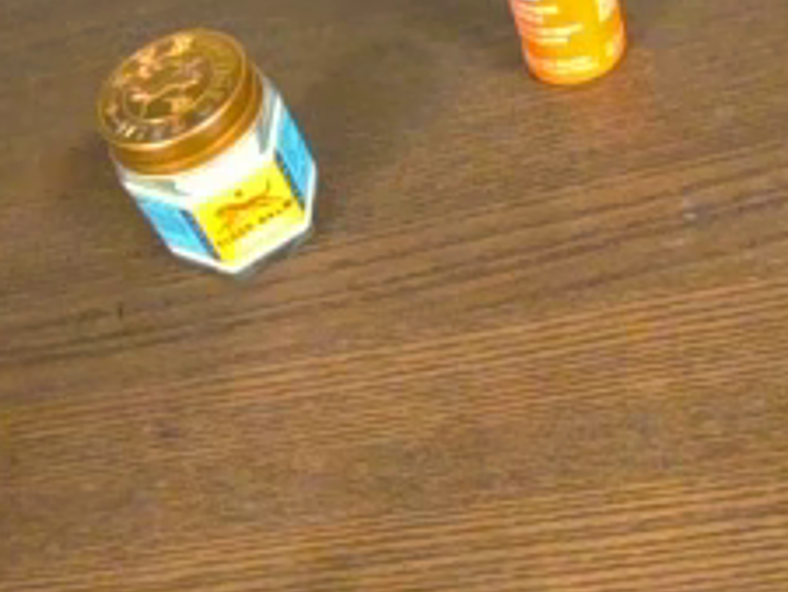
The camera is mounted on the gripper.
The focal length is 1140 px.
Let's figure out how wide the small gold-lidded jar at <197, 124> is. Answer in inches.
Best guess: 1.6 in.
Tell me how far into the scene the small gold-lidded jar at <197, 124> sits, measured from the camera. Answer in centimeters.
Close to 26.1 cm.
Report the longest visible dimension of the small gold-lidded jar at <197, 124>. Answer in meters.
My estimate is 0.059 m.
